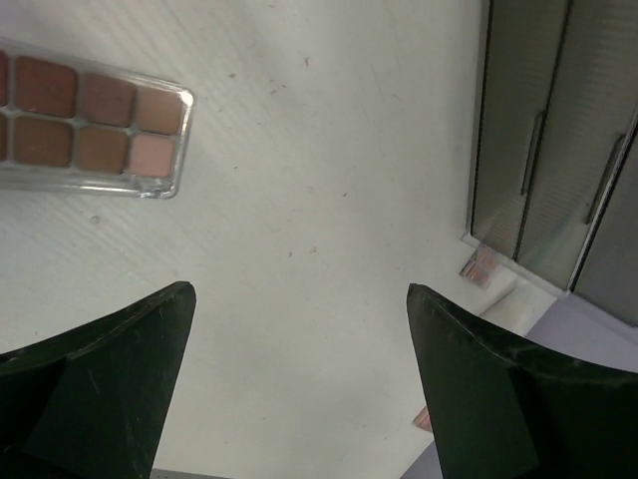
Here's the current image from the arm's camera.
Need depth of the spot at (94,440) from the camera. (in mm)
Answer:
83
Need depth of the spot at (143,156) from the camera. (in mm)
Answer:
179
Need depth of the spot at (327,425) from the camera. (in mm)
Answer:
446
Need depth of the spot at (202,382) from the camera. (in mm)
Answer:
284
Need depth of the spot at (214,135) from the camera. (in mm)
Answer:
197
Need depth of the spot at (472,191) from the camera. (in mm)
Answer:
372
